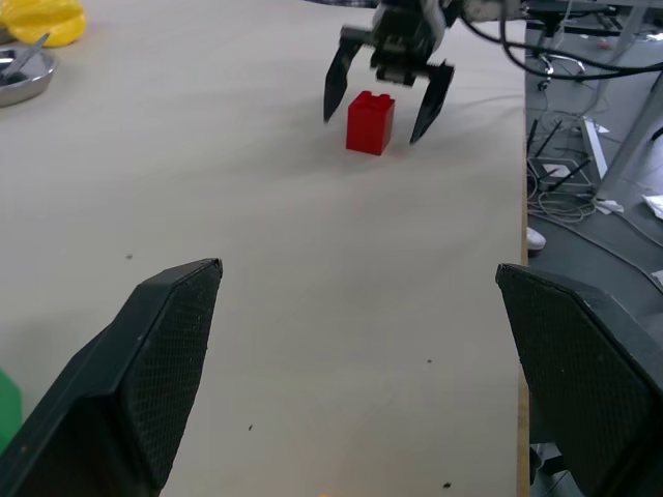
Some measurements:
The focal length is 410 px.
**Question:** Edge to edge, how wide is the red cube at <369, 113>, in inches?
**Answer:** 1.4in

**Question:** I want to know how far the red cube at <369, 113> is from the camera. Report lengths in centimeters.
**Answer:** 32.2cm

